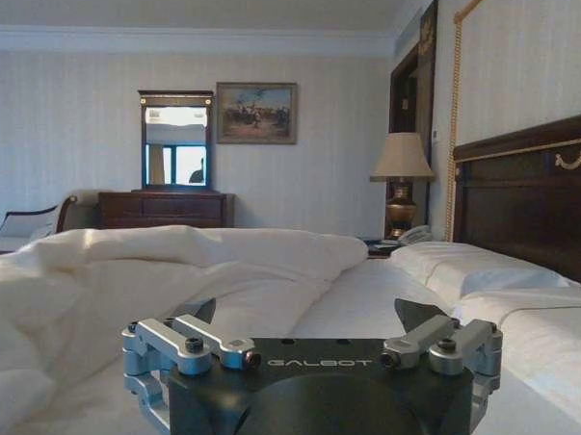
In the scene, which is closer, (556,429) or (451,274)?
(556,429)

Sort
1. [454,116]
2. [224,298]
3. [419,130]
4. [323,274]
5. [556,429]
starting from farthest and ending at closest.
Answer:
[419,130]
[454,116]
[323,274]
[224,298]
[556,429]

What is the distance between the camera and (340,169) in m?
3.817

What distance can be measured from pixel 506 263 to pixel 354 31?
3.039m

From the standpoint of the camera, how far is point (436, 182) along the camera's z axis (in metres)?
2.501

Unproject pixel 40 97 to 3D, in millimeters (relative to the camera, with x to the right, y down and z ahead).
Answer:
(-2507, -1207, 3749)

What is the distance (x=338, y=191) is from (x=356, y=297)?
262.8cm

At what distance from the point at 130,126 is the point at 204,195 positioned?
47.02 inches

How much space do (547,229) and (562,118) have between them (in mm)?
401

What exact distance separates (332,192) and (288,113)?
914 millimetres

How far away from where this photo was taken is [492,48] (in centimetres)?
183.2

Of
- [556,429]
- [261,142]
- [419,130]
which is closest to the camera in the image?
[556,429]

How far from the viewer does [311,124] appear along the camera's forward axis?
3.781m

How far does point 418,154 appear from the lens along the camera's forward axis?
244.3 centimetres

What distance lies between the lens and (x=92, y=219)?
11.378 ft

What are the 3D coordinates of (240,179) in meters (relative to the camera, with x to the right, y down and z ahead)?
(-0.507, -0.385, 3.823)

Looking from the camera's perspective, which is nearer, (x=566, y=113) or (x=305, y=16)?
(x=566, y=113)

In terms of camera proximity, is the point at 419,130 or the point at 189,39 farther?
the point at 189,39

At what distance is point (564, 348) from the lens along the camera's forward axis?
0.675 metres

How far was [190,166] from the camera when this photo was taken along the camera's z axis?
3786 millimetres

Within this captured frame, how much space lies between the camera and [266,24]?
3.533 metres

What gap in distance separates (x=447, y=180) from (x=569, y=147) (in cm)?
109.5

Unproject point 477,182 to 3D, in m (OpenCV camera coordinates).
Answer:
(0.933, -0.176, 1.882)
